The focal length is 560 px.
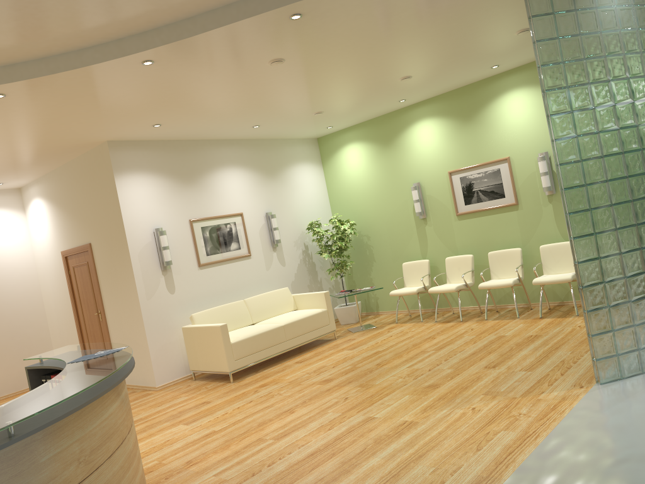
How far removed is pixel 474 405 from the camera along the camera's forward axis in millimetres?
4588

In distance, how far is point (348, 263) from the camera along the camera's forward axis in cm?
952

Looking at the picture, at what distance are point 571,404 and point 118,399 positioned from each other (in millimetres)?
3234

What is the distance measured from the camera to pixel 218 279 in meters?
8.32

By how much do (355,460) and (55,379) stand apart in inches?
82.6

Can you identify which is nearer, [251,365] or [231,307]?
[251,365]

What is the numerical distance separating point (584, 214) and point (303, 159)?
20.2 ft

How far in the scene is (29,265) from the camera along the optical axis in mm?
9440

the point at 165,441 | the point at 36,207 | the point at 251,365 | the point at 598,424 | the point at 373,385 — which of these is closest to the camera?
the point at 598,424

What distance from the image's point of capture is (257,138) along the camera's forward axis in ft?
30.1

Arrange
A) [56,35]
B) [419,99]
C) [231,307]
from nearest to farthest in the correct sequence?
[56,35] < [231,307] < [419,99]

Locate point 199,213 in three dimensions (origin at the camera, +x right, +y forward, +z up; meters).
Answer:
(-1.81, 8.21, 0.41)

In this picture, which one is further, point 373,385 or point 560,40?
point 373,385

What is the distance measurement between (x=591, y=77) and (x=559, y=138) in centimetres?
58

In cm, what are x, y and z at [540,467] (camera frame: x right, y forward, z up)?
(131, 336, -135)

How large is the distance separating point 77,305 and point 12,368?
5.43 ft

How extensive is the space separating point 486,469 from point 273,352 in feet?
14.4

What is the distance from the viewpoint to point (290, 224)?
954 cm

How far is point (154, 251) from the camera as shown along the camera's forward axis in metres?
7.61

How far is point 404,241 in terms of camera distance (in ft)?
30.7

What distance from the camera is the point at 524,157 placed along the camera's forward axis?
7.82 m

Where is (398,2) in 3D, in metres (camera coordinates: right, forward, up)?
(0.62, 4.55, 1.95)

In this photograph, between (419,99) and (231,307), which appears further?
(419,99)
